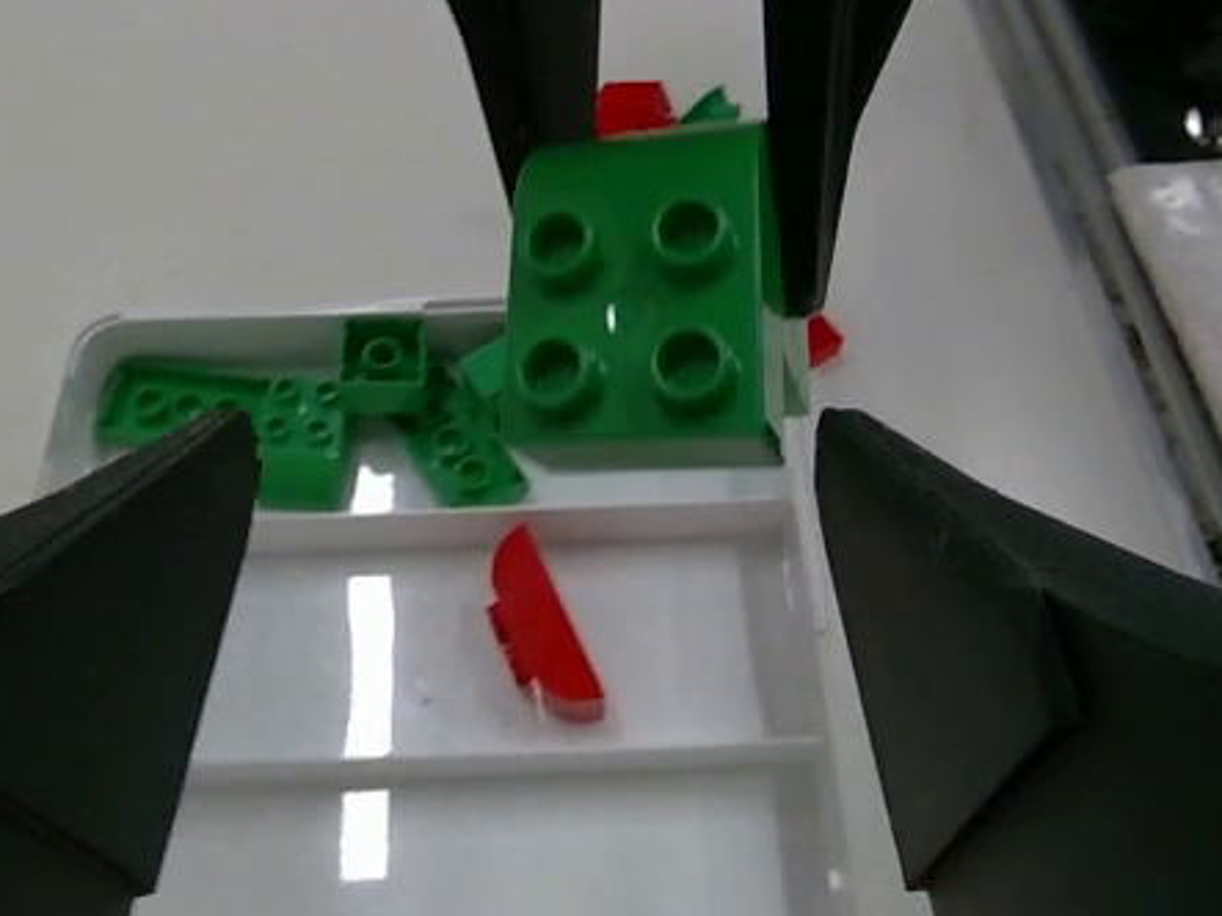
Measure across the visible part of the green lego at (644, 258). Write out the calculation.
Physical span ≈ 4.1 cm
Edges: (644, 142), (644, 464)
Apparent span = 464 − 142 = 322 px
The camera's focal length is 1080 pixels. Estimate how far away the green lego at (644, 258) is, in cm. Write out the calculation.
Depth = focal length × physical span / apparent span = 1080 × 4.1 / 322 = 13.8 cm
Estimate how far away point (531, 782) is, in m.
0.355
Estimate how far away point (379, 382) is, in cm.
39.4
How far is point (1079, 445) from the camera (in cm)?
41.7
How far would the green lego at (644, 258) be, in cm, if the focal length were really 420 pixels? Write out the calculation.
Depth = focal length × physical span / apparent span = 420 × 4.1 / 322 = 5.3 cm
